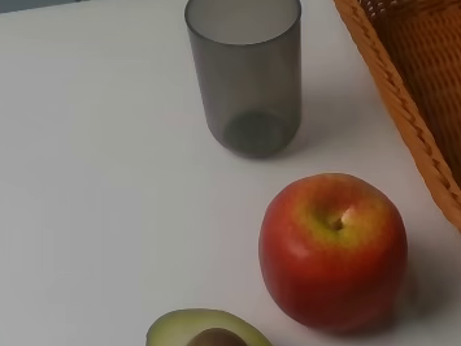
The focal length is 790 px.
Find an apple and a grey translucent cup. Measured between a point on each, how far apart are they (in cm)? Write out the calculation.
Apple: pixel (331, 239), depth ≈ 37.9 cm
Grey translucent cup: pixel (243, 21), depth ≈ 46.9 cm
Offset in the image plane ≈ 14.0 cm
Depth offset = 46.9 − 37.9 = 9.0 cm
Straight-line distance = √(offset in the image plane² + depth offset²) = √(14.0² + 9.0²) = 16.6 cm
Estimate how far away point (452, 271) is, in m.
0.452
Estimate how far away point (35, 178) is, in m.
0.496
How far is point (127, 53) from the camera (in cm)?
57.3
